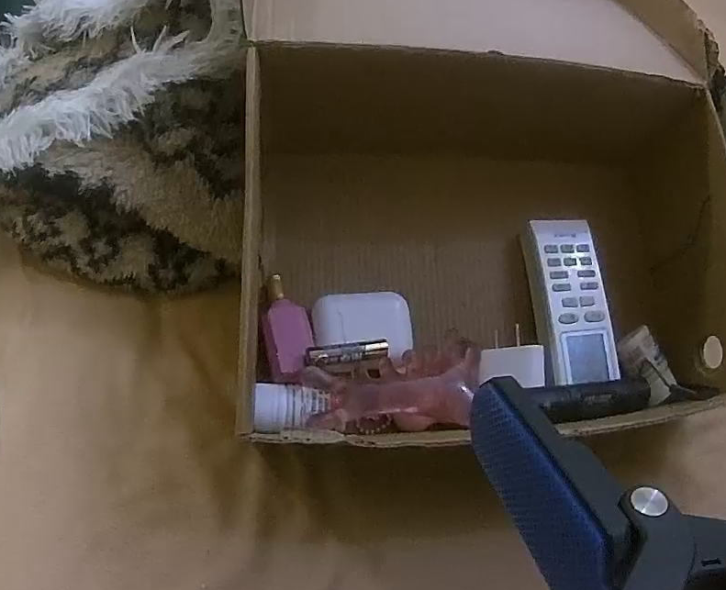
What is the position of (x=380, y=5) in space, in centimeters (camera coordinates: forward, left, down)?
(28.8, -1.6, -16.0)

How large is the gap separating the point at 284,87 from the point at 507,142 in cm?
15.2

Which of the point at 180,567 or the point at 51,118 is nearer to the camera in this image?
the point at 180,567

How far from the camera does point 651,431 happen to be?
319 millimetres

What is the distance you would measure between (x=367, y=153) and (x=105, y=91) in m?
0.17

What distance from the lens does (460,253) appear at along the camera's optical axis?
0.34 metres

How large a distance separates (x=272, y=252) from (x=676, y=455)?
0.944ft

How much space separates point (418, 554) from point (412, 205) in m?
0.20

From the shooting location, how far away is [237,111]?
0.32 m

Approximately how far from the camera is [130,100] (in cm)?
28.9

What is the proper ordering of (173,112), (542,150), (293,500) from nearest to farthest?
(293,500), (173,112), (542,150)

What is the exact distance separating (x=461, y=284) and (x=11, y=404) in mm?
271

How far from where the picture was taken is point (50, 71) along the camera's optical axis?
1.054 ft

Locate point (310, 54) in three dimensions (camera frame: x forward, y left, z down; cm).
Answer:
(25.6, 2.2, -11.6)

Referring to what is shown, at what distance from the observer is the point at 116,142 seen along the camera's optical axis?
29.4 centimetres

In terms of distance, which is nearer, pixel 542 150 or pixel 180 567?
pixel 180 567

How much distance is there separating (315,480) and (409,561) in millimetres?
64

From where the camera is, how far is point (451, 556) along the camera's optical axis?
0.863 ft

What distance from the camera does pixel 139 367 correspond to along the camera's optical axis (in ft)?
0.97

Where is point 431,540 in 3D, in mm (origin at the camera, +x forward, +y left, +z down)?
(267, -40, 124)

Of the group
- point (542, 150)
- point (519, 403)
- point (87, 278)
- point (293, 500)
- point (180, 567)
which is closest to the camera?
point (519, 403)

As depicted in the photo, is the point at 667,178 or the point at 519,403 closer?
the point at 519,403

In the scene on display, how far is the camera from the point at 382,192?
34.7cm
